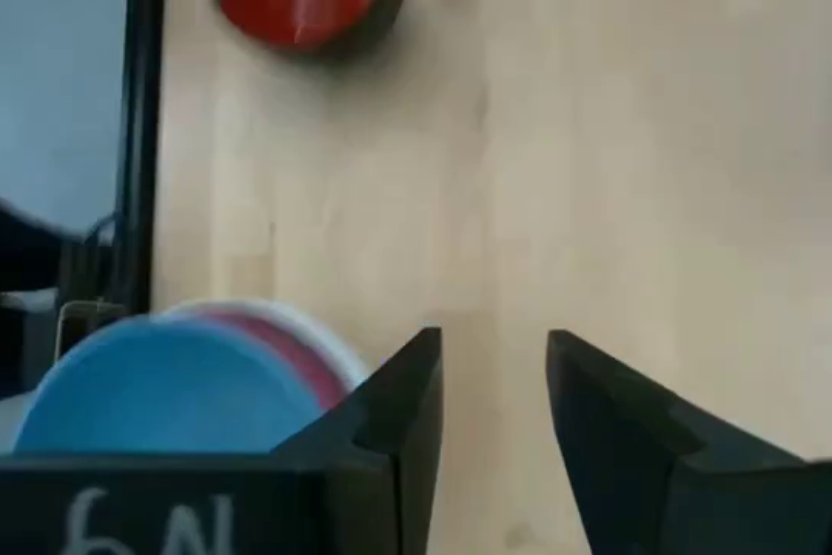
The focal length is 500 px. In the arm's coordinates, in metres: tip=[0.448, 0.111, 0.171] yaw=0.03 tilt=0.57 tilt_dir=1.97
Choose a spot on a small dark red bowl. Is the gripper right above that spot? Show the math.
Small dark red bowl: at (316, 28)
Where the gripper would land: (529, 361)
Offset right in the image ≈ -0.101 m
Offset up in the image ≈ 0.171 m
Image right, in the arm's axes = (cos(yaw), sin(yaw)) = (cos(0.03), sin(0.03)) = (1.000, 0.030)
Image up, in the arm's axes = (-sin(yaw), cos(yaw)) = (-0.030, 1.000)
Move = offset right * image right + offset up * image up = -0.101 * (1.000, 0.030) + 0.171 * (-0.030, 1.000) = (-0.106, 0.168) m
Target = tip + move = (0.448, 0.111) + (-0.106, 0.168) = (0.342, 0.279) m
Distance to move = sqrt((-0.106)^2 + 0.168^2) = 0.199 m
Lined up (within 0.02 m)? 0.199 >= 0.02, so no
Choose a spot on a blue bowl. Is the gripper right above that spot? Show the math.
Blue bowl: at (162, 387)
Where the gripper would land: (529, 361)
Offset right in the image ≈ -0.168 m
Offset up in the image ≈ -0.013 m
Image right, in the arm's axes = (cos(yaw), sin(yaw)) = (cos(0.03), sin(0.03)) = (1.000, 0.030)
Image up, in the arm's axes = (-sin(yaw), cos(yaw)) = (-0.030, 1.000)
Move = offset right * image right + offset up * image up = -0.168 * (1.000, 0.030) + (-0.013) * (-0.030, 1.000) = (-0.168, -0.018) m
Target = tip + move = (0.448, 0.111) + (-0.168, -0.018) = (0.280, 0.093) m
Distance to move = sqrt((-0.168)^2 + (-0.018)^2) = 0.169 m
Lined up (within 0.02 m)? 0.169 >= 0.02, so no
